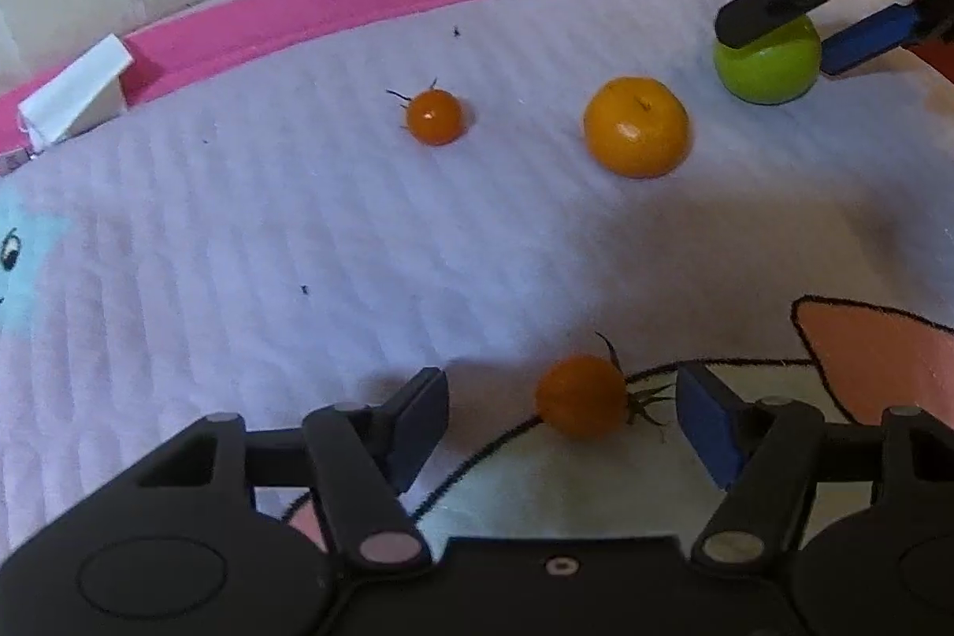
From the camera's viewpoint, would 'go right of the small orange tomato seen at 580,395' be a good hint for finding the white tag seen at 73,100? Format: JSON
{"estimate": "no"}
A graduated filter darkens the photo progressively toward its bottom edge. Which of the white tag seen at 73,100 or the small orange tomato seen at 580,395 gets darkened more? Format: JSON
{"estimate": "the small orange tomato"}
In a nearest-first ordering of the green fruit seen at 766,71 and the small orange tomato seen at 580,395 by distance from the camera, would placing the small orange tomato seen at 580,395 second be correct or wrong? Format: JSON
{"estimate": "wrong"}
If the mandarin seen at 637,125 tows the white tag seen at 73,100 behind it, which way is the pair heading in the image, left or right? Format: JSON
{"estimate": "right"}
